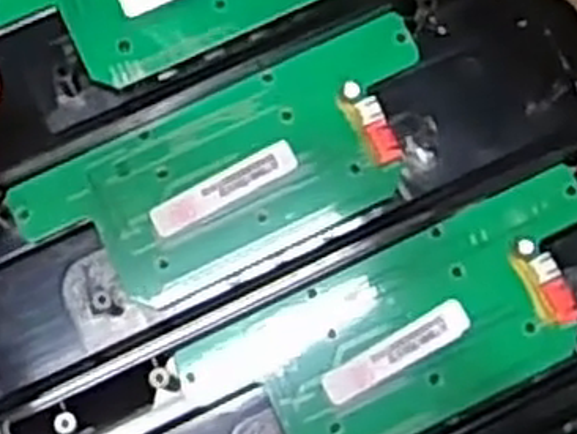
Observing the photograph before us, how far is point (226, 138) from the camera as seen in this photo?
13.39 inches

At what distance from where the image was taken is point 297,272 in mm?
336

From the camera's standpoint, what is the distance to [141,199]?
0.336 m

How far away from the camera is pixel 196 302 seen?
33.5 cm

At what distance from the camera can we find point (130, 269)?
0.334 meters

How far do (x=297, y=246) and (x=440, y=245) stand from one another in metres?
0.046

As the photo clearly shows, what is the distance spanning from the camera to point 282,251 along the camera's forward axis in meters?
0.336

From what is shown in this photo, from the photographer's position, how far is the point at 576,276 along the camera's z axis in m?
0.343

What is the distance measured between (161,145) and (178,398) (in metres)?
0.079

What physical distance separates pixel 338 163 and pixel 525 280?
2.70 inches

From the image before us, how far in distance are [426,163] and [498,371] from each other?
0.072 meters

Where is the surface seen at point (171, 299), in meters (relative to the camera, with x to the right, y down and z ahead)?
(-0.037, 0.026, 0.335)

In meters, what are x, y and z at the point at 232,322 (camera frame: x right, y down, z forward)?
(-0.017, 0.033, 0.332)

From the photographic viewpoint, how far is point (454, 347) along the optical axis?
330mm

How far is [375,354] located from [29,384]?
0.108 metres

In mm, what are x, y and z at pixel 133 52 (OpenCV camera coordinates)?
(-50, -53, 344)

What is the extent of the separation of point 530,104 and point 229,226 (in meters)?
0.109

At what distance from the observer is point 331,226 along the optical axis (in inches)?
13.32
